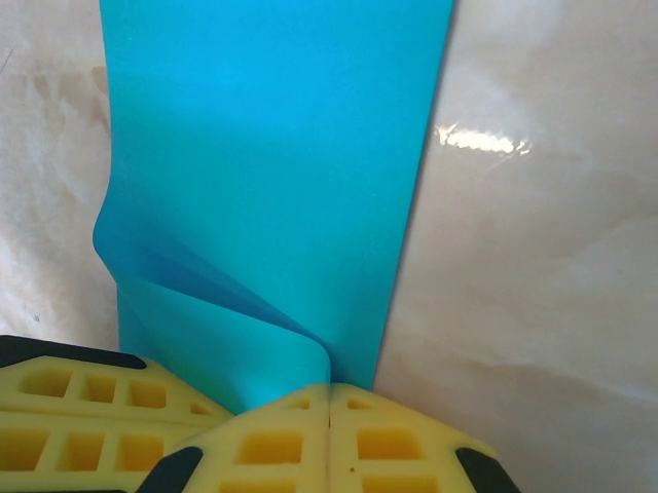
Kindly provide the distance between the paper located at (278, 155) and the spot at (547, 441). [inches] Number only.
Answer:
3.0
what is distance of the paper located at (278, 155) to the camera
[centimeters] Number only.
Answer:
8.7
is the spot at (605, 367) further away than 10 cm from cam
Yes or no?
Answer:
no
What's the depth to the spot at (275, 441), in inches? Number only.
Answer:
2.8
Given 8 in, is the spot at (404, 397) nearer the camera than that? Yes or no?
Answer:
yes
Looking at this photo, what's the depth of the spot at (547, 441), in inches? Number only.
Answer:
2.8
